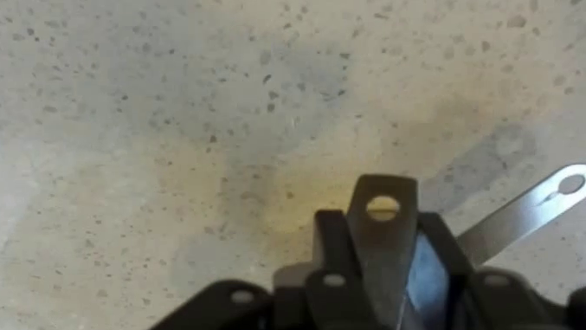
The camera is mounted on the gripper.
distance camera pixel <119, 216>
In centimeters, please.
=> Maybe 26.5 cm.
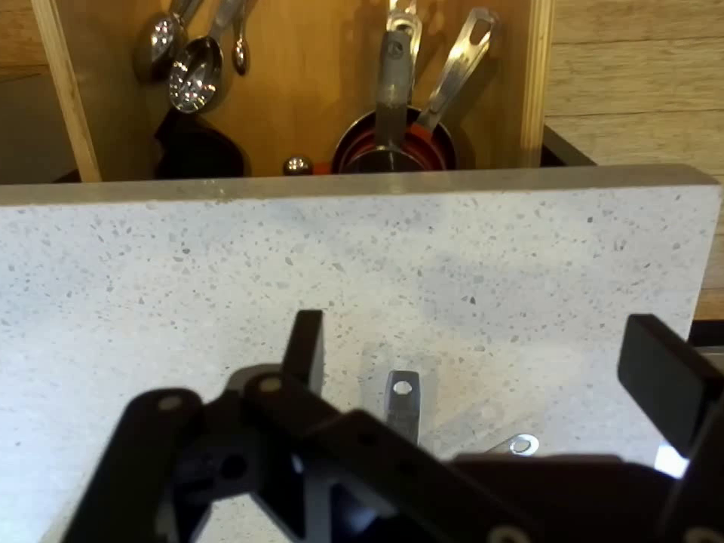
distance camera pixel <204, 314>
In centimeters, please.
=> Maybe 28.8 cm.
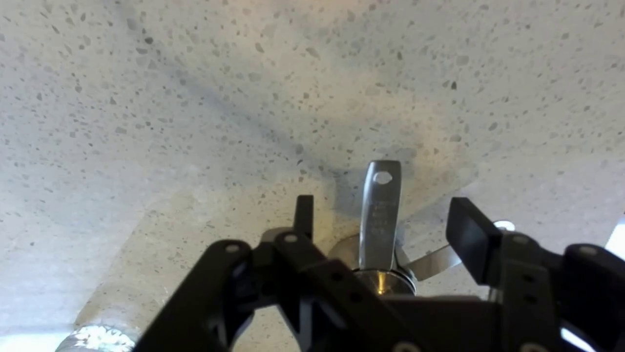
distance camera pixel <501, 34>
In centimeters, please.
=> Maybe 15.9 cm.
